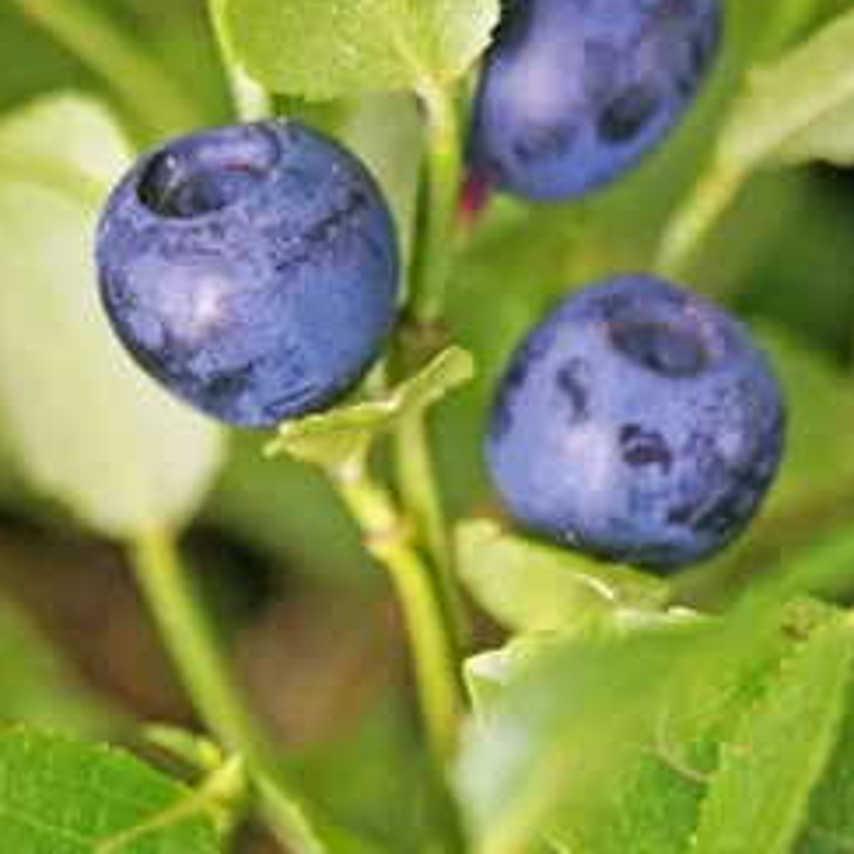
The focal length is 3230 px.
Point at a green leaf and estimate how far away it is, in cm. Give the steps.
Pixel: (64, 323)
Endpoints: (1, 120), (131, 540)
Apparent span = √((131 − 1)² + (540 − 120)²) = 440 px
Physical span ≈ 1.4 cm
Depth = focal length × physical span / apparent span = 3230 × 1.4 / 440 = 10.3 cm
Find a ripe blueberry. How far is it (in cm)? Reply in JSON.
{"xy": [593, 43], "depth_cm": 8.5}
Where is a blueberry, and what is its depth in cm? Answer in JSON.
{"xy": [250, 271], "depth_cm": 7.7}
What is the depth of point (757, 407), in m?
0.085
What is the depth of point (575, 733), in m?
0.064
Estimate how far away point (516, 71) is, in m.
0.085
